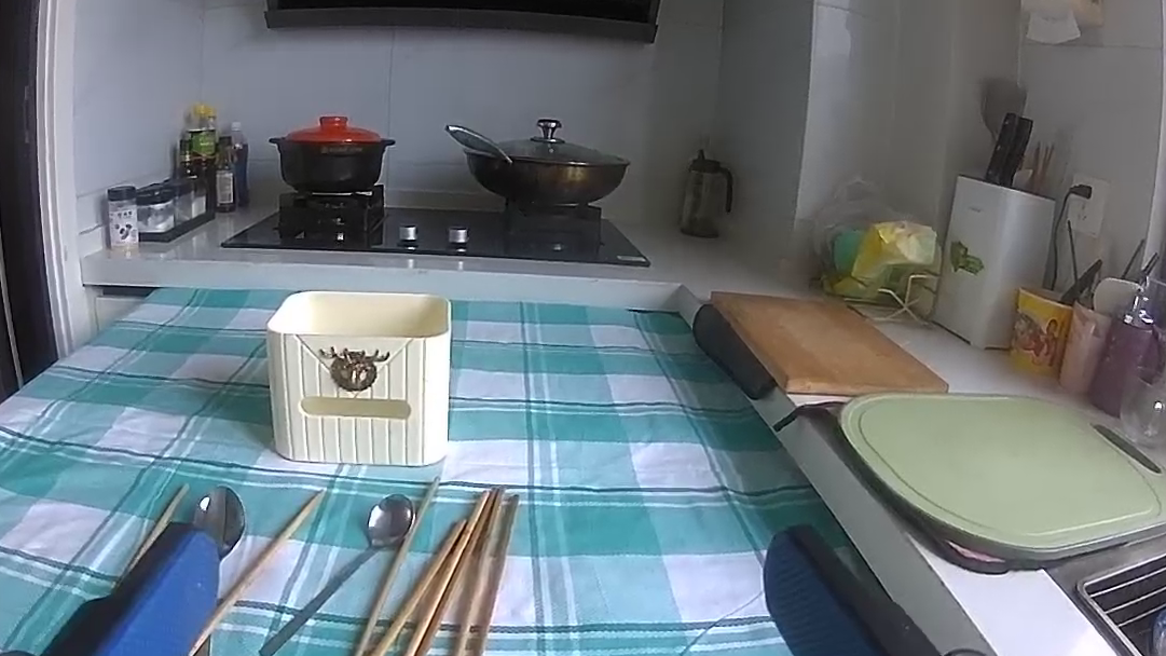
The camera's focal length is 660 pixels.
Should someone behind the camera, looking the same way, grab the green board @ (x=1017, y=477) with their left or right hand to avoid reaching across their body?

Right

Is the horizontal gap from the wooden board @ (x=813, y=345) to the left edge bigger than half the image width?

Yes

